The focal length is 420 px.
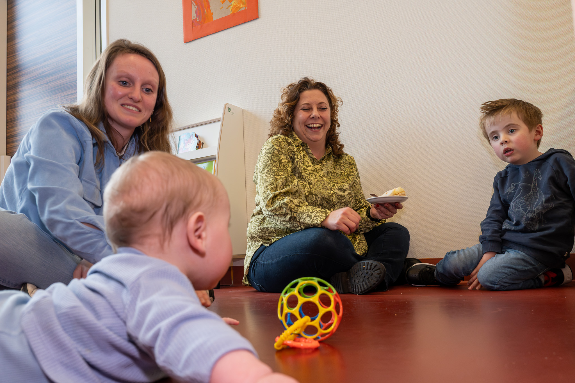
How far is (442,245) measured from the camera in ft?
7.00

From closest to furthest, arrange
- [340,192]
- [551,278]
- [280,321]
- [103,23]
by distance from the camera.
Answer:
[280,321] < [551,278] < [340,192] < [103,23]

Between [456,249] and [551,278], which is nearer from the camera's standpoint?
[551,278]

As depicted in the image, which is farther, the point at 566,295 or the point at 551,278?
the point at 551,278

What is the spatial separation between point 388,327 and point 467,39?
5.77 feet

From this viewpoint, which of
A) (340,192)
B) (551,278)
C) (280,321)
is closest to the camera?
(280,321)

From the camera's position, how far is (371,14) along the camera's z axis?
2352mm

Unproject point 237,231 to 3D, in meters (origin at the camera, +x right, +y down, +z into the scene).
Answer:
(-0.29, 0.23, 2.48)

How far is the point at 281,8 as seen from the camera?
261 cm

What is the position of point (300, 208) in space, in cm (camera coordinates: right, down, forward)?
(6, 7, 175)

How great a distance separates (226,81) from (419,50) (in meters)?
1.25

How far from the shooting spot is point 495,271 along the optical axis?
1628 millimetres

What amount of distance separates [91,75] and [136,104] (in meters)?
0.17

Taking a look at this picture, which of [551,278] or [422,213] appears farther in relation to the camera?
[422,213]

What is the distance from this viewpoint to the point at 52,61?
3.30 metres

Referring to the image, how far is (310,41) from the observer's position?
253cm

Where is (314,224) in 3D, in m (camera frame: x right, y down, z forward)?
(0.11, 0.14, 1.71)

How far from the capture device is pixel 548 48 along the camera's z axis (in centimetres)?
197

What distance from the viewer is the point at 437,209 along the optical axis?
2158mm

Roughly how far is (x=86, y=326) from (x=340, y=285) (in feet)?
4.31

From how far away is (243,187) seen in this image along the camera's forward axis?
259 cm

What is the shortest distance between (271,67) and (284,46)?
0.47 feet

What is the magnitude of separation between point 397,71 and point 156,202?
6.64 ft
